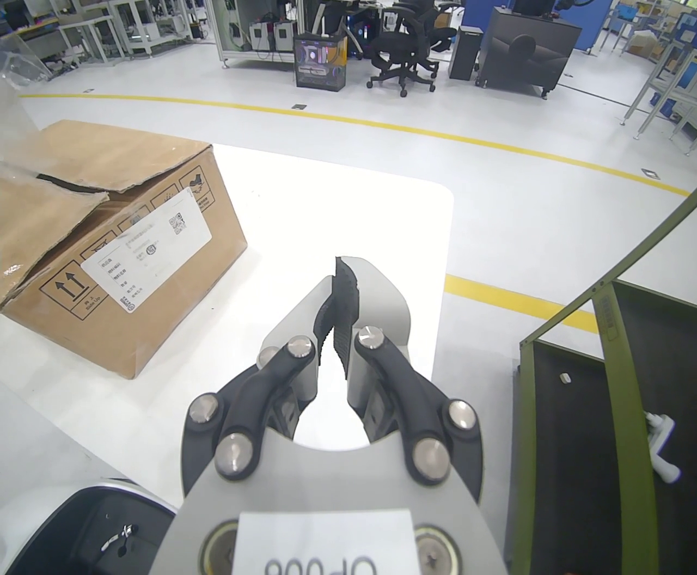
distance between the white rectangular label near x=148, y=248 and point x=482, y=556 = 32.8 cm
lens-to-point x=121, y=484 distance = 50.8 cm
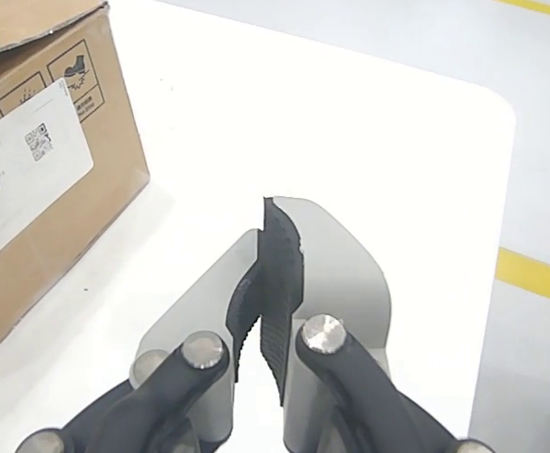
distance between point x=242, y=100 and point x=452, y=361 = 33.2 cm
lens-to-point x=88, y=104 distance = 30.4 cm
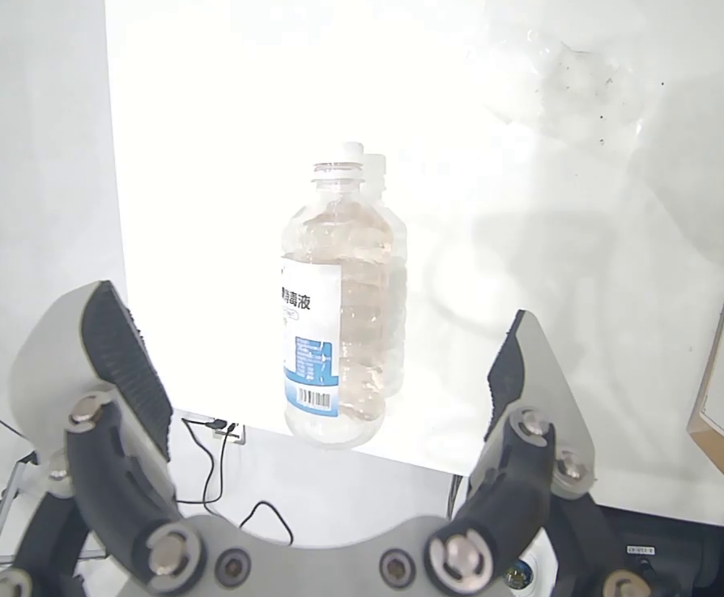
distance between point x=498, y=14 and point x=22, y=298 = 157.1 cm
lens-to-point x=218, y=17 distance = 24.9 cm
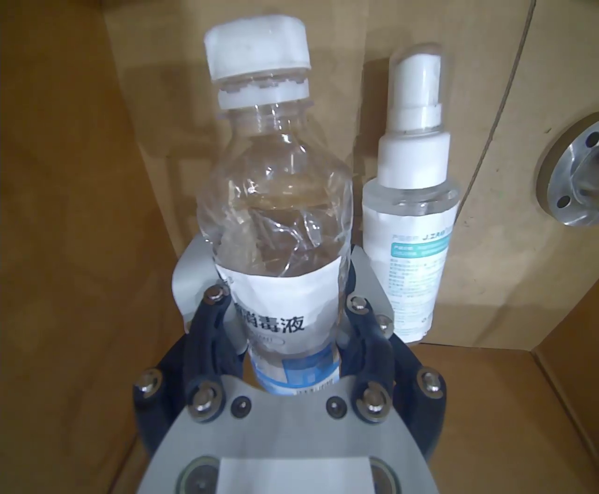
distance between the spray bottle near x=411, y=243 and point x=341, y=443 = 7.6 cm
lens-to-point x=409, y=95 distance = 7.8 cm
